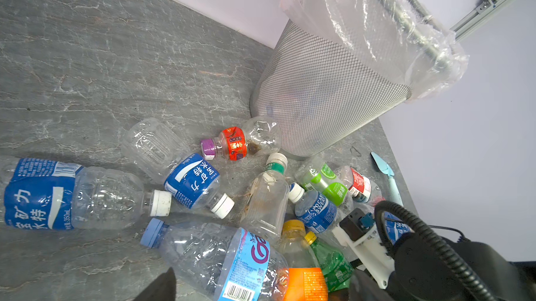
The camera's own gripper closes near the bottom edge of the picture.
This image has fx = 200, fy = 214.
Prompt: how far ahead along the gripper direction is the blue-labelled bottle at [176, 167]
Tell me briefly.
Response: The blue-labelled bottle at [176, 167]: 0.175 m.

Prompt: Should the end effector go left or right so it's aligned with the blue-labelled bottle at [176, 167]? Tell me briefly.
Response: The blue-labelled bottle at [176, 167]? left.

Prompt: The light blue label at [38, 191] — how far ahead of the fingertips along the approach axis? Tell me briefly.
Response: Still 0.099 m.

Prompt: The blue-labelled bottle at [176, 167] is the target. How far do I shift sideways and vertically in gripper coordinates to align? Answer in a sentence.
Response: It's 0.104 m left and 0.025 m down in the gripper's frame.

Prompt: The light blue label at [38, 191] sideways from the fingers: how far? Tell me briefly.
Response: Probably 0.202 m left.

